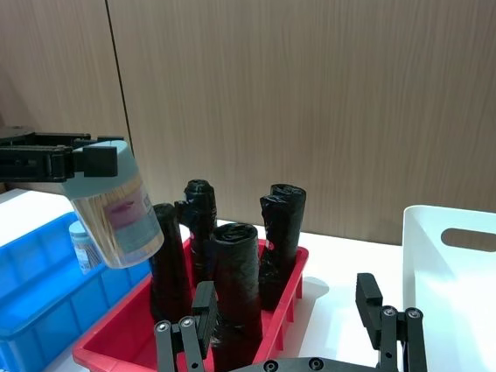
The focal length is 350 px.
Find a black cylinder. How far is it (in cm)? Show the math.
Location: (170, 289)
Opposite edges: (150, 263), (185, 262)
Size in pixels = √((185 − 150)² + (263 − 262)²) = 35 px
Actual size ≈ 3.8 cm
Depth = focal length × actual size ÷ size in pixels = 350 × 3.8 ÷ 35 = 38.0 cm
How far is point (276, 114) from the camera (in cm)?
59.6
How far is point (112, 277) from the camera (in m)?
0.463
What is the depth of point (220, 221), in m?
0.706
